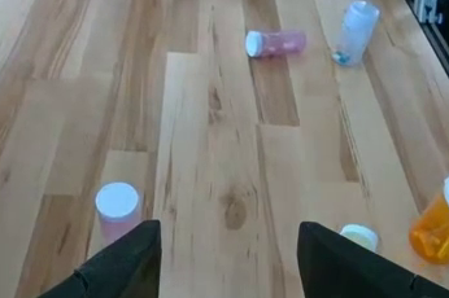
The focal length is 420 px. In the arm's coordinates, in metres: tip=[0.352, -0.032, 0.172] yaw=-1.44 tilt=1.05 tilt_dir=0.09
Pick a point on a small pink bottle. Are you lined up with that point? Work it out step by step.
Small pink bottle: pixel (116, 207)
Spot straight below the gripper: below the picture
Gap right in the picture: about -0.053 m
Gap up in the picture: about 0.092 m
Picture right, in the arm's axes = (cos(yaw), sin(yaw)) = (cos(-1.44), sin(-1.44)) = (0.130, -0.991)
Picture up, in the arm's axes = (-sin(yaw), cos(yaw)) = (0.991, 0.130)
Move = gap right * picture right + gap up * picture up = -0.053 * (0.130, -0.991) + 0.092 * (0.991, 0.130) = (0.084, 0.064) m
Target = tip + move = (0.352, -0.032) + (0.084, 0.064) = (0.436, 0.032) m
Length of the move = sqrt(0.084^2 + 0.064^2) = 0.106 m
Lined up (within 0.02 m)? 0.106 >= 0.02, so no
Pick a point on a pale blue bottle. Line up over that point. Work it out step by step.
Pale blue bottle: pixel (357, 29)
Spot straight below the gripper: below the picture
Gap right in the picture: about 0.161 m
Gap up in the picture: about 0.332 m
Picture right, in the arm's axes = (cos(yaw), sin(yaw)) = (cos(-1.44), sin(-1.44)) = (0.130, -0.991)
Picture up, in the arm's axes = (-sin(yaw), cos(yaw)) = (0.991, 0.130)
Move = gap right * picture right + gap up * picture up = 0.161 * (0.130, -0.991) + 0.332 * (0.991, 0.130) = (0.350, -0.116) m
Target = tip + move = (0.352, -0.032) + (0.350, -0.116) = (0.702, -0.148) m
Length of the move = sqrt(0.350^2 + (-0.116)^2) = 0.369 m
Lined up to begin with (within 0.02 m)? 0.369 >= 0.02, so no
